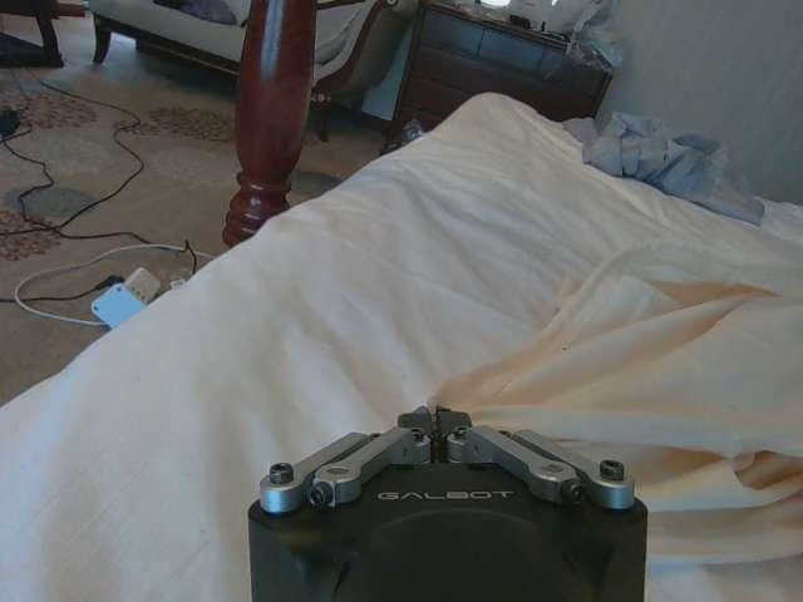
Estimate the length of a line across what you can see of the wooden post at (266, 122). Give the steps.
Actual size ≈ 9.1 cm
Edges: (236, 119), (304, 126)
Apparent size = √((304 − 236)² + (126 − 119)²) = 68 px
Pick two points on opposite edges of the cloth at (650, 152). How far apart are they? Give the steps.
Actual size ≈ 50.6 cm
Edges: (566, 122), (747, 187)
Apparent size = √((747 − 566)² + (187 − 122)²) = 192 px
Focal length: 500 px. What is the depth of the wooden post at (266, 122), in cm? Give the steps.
Distance from the camera = focal length × actual size ÷ apparent size = 500 × 9.1 ÷ 68 = 66.9 cm
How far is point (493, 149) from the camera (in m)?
0.85
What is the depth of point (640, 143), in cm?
106.9
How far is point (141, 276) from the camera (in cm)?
116.9
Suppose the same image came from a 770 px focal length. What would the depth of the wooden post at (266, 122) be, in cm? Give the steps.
Distance from the camera = focal length × actual size ÷ apparent size = 770 × 9.1 ÷ 68 = 103.0 cm
